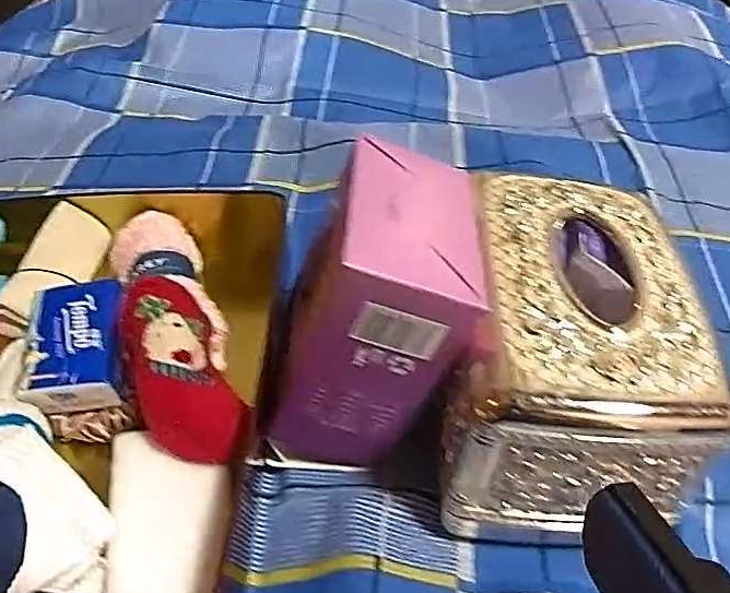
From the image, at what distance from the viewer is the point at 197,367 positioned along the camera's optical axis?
1.008ft

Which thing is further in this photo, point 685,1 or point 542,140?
point 685,1

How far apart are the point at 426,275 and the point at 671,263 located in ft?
0.446

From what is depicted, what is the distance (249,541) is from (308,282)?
126 millimetres

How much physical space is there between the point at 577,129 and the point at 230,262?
0.412 metres

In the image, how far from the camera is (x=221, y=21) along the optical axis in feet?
2.384

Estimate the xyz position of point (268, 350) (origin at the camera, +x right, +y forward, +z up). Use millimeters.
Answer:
(-46, 318, -26)

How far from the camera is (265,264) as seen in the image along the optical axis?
17.68 inches

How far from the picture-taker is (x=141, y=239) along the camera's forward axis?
1.323 ft

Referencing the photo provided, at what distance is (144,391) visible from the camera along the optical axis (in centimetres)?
29.7

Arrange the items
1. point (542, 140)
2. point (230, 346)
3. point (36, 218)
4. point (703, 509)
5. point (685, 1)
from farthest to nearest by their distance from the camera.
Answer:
point (685, 1) > point (542, 140) > point (36, 218) > point (230, 346) > point (703, 509)

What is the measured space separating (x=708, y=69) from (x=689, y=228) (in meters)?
0.271

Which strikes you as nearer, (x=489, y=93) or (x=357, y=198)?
(x=357, y=198)

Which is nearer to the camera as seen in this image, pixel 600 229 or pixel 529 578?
pixel 529 578

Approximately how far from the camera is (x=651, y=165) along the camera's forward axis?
0.581m

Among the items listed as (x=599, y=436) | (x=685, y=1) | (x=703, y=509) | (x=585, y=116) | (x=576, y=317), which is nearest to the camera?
(x=599, y=436)

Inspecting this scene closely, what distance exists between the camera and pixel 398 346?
268 mm

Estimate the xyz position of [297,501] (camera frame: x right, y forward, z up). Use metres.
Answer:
(-0.032, 0.316, -0.100)

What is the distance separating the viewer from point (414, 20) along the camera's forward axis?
2.670 ft

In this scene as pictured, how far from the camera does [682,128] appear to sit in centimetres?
64.3

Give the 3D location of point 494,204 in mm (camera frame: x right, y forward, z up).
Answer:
(65, 330, 45)

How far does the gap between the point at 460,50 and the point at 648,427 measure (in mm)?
655

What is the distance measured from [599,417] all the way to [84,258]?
0.330 m
